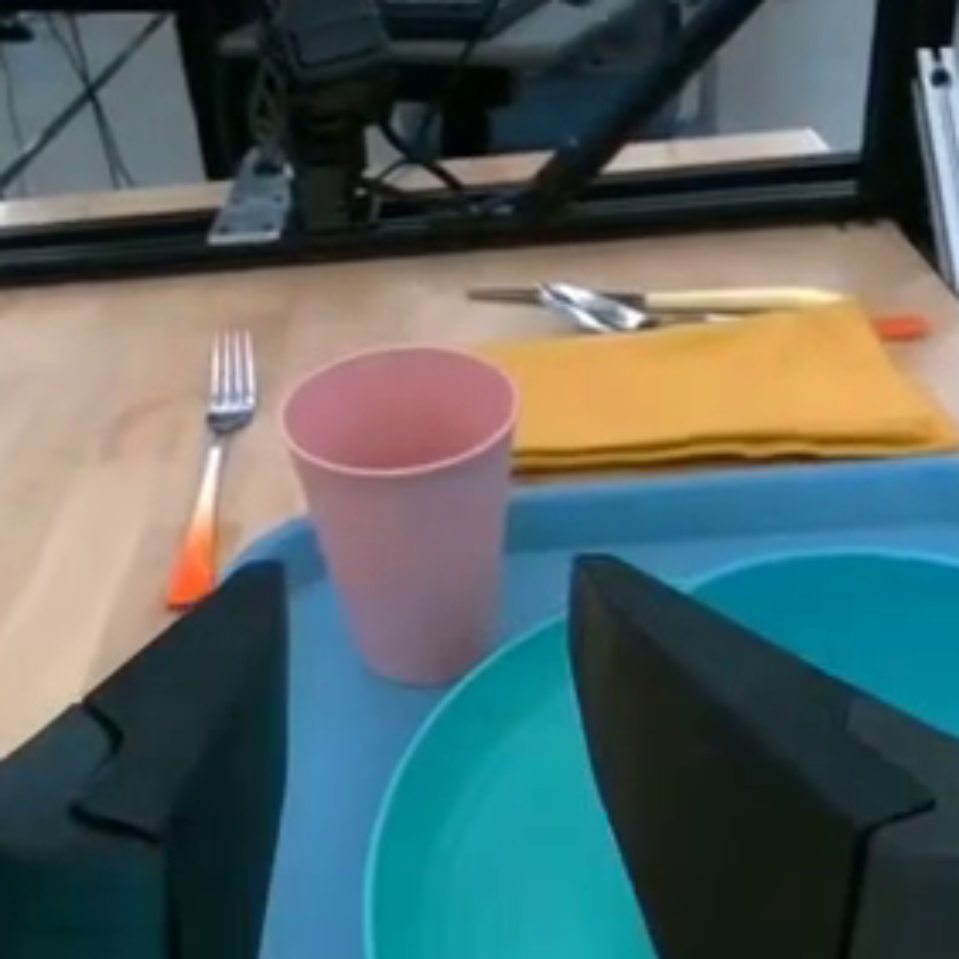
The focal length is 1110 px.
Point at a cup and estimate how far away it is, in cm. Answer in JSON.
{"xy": [404, 513], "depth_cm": 36.4}
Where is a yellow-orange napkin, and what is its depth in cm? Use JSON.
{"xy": [714, 390], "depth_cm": 54.0}
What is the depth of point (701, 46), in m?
0.68
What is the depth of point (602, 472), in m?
0.51
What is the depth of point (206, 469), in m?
0.57
